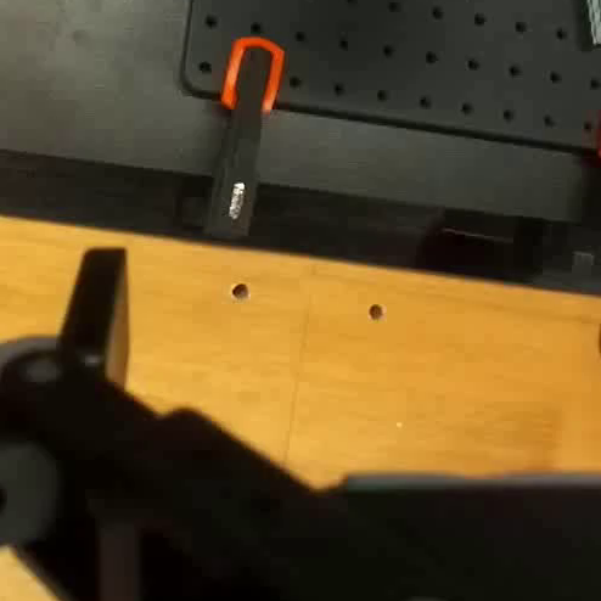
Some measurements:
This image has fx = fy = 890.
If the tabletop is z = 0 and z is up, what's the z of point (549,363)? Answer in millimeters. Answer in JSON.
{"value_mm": 0}
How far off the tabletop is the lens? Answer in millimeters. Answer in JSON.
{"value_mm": 500}
